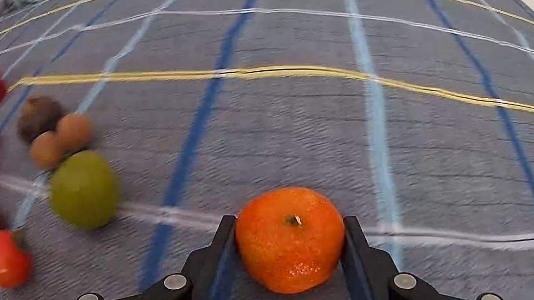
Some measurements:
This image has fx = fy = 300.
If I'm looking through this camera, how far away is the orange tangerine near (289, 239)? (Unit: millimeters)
92 millimeters
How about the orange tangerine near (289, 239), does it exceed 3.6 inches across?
no
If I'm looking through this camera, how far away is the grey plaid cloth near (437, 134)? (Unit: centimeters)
16.5 centimeters
